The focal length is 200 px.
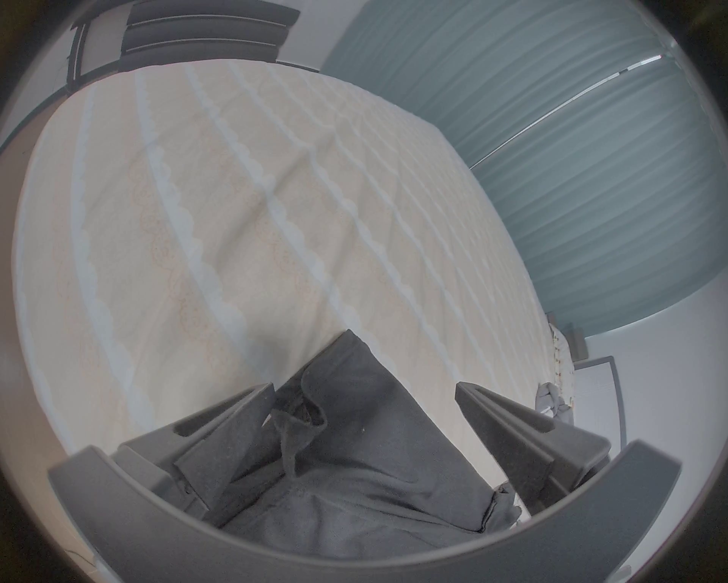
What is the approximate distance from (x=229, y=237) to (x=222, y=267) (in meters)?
0.02

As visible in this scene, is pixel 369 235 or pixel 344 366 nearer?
pixel 344 366

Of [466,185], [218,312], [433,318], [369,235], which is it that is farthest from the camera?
[466,185]

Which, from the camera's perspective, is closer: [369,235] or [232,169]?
[232,169]

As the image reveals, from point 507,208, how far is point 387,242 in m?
1.35

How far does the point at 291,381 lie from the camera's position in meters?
0.12

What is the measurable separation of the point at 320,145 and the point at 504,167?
1333mm

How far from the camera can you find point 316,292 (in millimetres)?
153

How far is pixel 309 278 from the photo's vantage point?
0.503ft

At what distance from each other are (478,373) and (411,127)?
2.372 feet

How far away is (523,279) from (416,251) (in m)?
0.81

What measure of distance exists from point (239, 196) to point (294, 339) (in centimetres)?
12.2

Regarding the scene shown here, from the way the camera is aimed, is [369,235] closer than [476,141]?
Yes

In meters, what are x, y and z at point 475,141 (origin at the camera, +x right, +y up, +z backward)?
(0.717, 0.961, -0.957)

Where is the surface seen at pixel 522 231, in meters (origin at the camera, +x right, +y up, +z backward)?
(1.085, 0.409, -1.080)

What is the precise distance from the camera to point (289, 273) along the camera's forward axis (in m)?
0.14

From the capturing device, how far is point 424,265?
0.837 ft

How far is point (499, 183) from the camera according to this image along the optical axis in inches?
40.22

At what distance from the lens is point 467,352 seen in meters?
0.26

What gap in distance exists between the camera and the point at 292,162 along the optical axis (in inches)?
7.00

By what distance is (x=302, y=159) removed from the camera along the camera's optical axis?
18.7 cm

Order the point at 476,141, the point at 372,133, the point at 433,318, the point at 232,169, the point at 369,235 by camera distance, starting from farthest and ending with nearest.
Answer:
1. the point at 476,141
2. the point at 372,133
3. the point at 433,318
4. the point at 369,235
5. the point at 232,169

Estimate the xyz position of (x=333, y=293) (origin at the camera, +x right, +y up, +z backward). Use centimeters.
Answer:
(-2.5, -0.2, -16.2)
